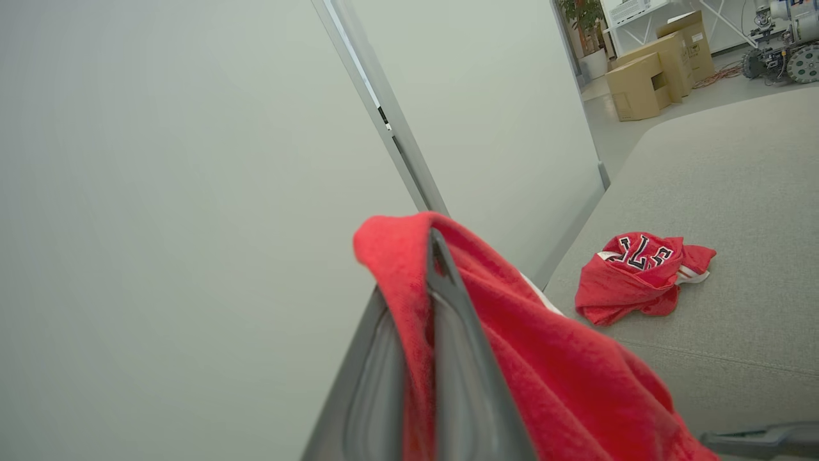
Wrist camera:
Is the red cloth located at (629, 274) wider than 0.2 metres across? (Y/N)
N
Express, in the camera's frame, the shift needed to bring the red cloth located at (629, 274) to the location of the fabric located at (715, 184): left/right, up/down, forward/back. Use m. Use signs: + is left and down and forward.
-0.311, -0.149, 0.178
